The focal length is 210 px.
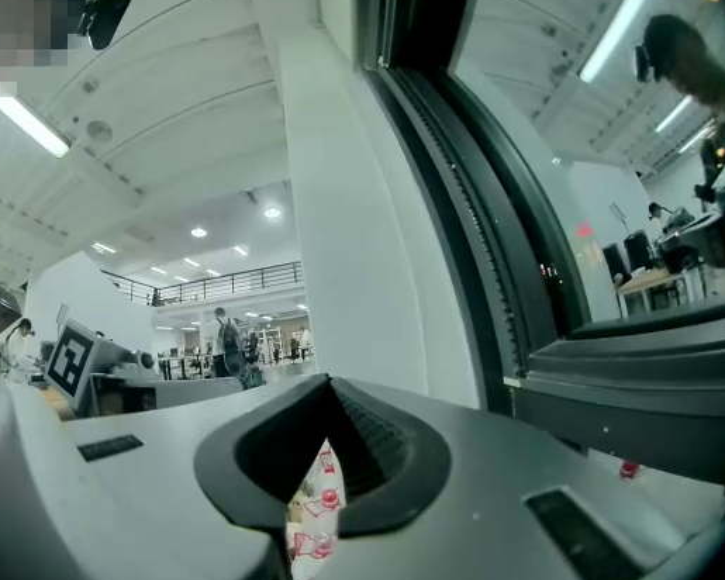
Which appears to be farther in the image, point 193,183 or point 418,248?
point 193,183

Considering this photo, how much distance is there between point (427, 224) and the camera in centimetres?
37.2

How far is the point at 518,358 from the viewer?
0.27 metres

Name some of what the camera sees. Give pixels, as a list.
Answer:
- bead chain [468, 209]

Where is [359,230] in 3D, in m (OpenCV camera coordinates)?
(-0.004, -0.106, 0.369)

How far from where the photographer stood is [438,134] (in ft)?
1.11

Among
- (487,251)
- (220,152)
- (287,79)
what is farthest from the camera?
(220,152)

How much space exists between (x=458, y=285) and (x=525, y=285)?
103mm

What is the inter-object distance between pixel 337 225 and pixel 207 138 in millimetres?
1765

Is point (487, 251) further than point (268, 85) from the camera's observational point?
No

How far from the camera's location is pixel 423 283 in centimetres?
35.7

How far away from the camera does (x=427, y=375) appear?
33.3 cm

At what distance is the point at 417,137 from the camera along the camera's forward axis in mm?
378

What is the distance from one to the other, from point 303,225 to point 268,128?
1.61 meters

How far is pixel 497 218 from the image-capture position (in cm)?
30.2

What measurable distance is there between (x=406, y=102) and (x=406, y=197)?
23.5 cm

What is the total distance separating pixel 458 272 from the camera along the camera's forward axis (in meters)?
0.34

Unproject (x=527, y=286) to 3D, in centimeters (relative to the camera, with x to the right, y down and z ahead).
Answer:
(24.5, -0.1, 28.3)
